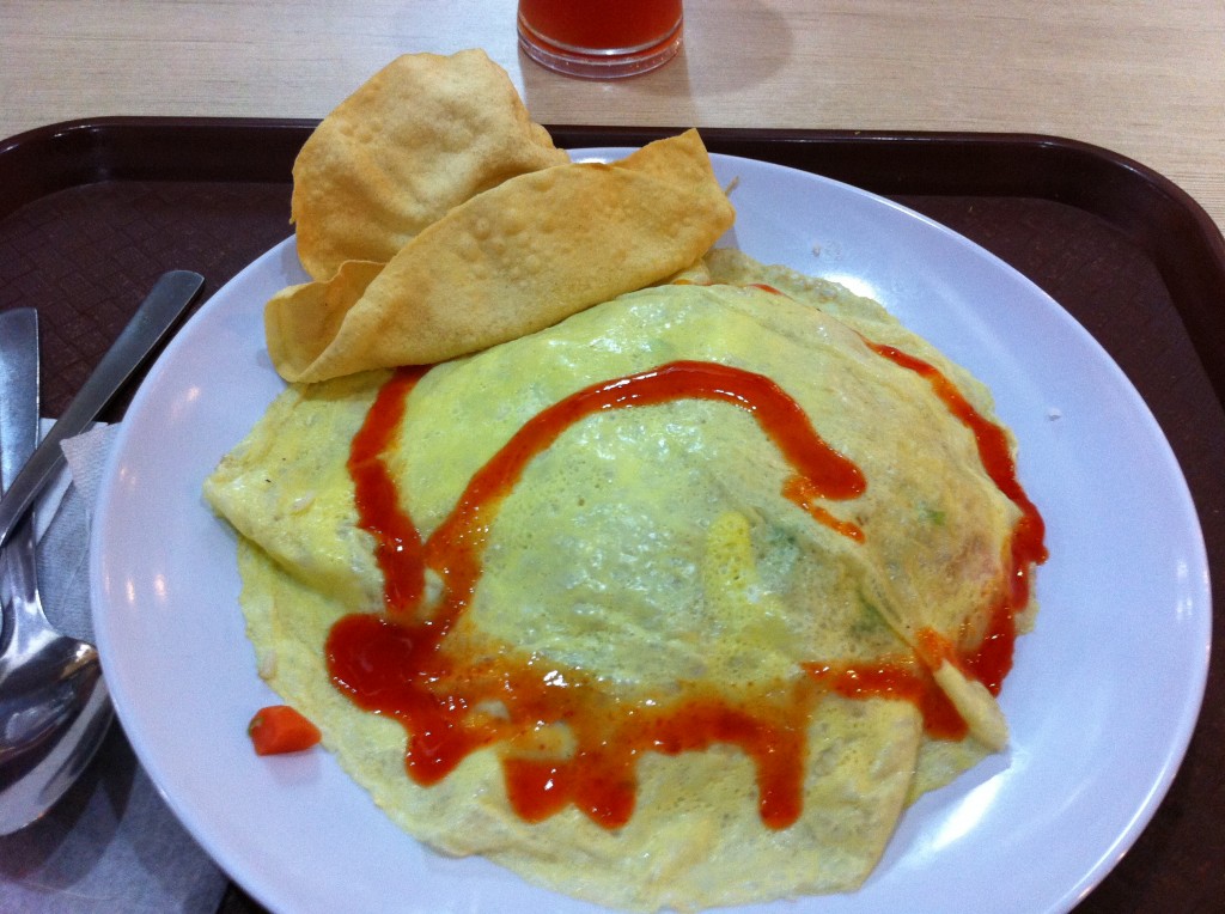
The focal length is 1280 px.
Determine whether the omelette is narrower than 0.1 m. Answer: no
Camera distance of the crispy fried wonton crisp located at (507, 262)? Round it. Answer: Around 0.34 m.
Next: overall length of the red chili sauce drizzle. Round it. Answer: Around 0.16 m, longest side.
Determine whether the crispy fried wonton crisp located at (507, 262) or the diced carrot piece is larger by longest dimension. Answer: The crispy fried wonton crisp is the larger one.
